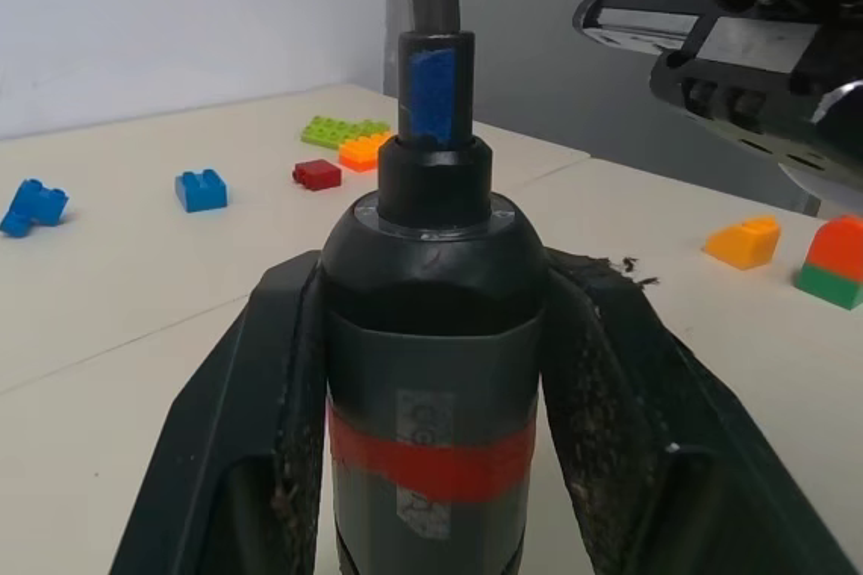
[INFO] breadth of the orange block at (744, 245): 3.2 centimeters
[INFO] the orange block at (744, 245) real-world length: 4.5 centimeters
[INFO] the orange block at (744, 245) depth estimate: 40.6 centimeters
